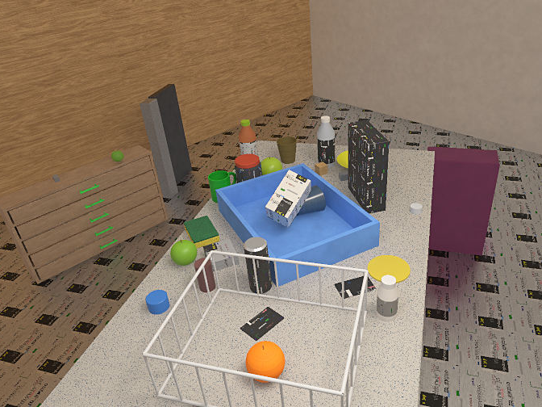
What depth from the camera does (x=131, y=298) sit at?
110.4cm

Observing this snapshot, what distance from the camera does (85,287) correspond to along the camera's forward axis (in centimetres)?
254.3

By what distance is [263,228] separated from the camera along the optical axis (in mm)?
1298

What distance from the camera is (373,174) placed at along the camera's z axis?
1.25 metres

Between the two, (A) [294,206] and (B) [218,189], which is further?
(B) [218,189]

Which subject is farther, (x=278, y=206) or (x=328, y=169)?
(x=328, y=169)

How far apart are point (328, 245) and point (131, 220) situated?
2029 mm

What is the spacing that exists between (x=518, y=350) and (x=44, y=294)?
7.807ft

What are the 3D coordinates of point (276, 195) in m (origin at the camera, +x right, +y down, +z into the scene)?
(0.014, -0.021, 1.216)

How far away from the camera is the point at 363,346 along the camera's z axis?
36.09 inches

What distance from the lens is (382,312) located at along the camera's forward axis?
95.5 centimetres

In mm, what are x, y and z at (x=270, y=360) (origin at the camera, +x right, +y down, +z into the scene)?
(-1, 287, 833)

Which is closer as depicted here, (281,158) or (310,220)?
(310,220)

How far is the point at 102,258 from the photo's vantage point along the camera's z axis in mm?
2762

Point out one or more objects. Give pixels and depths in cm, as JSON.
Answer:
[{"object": "sponge", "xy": [202, 232], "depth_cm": 127.0}, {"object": "cylinder", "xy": [157, 302], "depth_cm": 103.5}, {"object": "bottle", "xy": [326, 143], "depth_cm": 152.9}]

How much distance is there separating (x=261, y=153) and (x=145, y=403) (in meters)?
1.05

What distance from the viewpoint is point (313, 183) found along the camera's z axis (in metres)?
1.41

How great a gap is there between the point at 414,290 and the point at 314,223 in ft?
1.18
